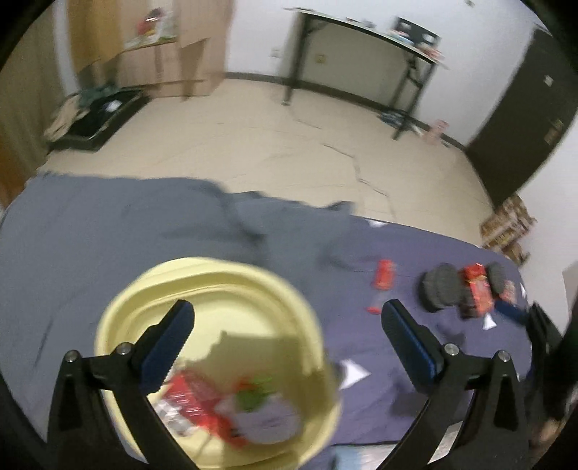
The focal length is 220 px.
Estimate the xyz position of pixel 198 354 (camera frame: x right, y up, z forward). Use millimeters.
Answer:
(-96, -132, 211)

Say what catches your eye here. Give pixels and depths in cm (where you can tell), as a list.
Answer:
- red-and-white packet (192, 398)
- grey-blue cloth-covered table (90, 231)
- small red packet (384, 277): 29.9 cm

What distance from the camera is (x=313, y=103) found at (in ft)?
4.732

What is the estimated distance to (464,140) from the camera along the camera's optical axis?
1.592 m

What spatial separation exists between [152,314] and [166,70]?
5.283 feet

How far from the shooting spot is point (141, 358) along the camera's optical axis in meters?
0.058

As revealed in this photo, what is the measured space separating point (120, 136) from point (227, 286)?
139.3 cm

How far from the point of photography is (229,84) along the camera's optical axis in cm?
142.9

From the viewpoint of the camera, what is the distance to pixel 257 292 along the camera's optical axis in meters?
0.222

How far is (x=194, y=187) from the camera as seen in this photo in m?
0.306

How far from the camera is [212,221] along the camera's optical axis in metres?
0.272

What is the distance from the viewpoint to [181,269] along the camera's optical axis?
0.213 metres

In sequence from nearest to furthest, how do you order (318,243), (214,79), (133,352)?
1. (133,352)
2. (318,243)
3. (214,79)

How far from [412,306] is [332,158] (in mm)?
1017

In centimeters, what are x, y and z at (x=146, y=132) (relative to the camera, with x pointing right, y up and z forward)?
(-81.4, 60.8, 103.5)

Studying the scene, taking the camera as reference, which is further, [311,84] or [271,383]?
[311,84]

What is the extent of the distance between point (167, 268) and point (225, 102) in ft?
4.719

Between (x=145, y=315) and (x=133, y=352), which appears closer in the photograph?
(x=133, y=352)
